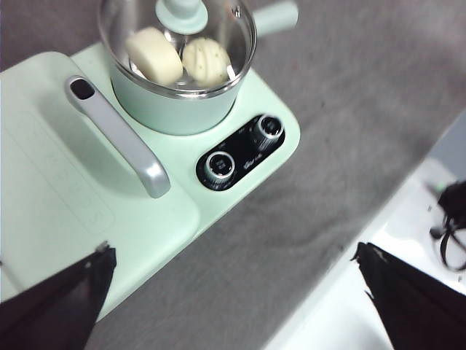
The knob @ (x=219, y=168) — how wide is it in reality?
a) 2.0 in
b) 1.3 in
b
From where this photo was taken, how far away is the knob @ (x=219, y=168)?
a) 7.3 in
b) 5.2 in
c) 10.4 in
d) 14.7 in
d
